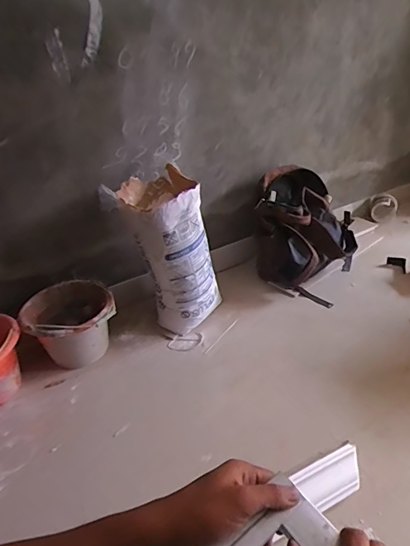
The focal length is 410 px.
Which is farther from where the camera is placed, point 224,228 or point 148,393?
point 224,228

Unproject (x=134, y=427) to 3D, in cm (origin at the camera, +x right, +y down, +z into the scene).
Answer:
(-19.4, 42.7, 114.4)

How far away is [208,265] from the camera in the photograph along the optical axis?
1.431m

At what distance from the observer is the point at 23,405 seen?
4.255ft

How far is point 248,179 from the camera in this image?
172.9 centimetres

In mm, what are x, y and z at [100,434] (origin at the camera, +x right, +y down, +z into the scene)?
(-291, 450, 1156)

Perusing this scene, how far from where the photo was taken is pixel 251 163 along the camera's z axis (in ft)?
5.570

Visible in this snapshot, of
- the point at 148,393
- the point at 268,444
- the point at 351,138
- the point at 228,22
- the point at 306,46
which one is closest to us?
the point at 268,444

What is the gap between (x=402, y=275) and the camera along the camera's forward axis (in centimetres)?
166.7

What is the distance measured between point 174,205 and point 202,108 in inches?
19.50

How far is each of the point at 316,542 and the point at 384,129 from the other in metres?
2.031

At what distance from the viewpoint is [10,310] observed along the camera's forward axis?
1528mm

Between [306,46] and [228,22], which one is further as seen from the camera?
[306,46]

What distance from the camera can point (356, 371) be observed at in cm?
123.1

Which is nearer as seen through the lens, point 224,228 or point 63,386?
point 63,386

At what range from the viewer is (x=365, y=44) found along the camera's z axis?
174.8 centimetres

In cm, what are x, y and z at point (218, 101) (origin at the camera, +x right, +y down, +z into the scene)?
(4.8, -63.4, 152.8)

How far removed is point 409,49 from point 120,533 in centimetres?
220.8

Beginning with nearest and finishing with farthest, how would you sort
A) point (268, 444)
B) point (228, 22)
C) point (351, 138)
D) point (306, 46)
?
point (268, 444) < point (228, 22) < point (306, 46) < point (351, 138)

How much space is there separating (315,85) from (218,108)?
461 millimetres

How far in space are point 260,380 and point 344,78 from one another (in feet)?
4.366

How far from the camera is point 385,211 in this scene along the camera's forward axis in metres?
2.122

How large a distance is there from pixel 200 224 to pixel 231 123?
1.609 ft
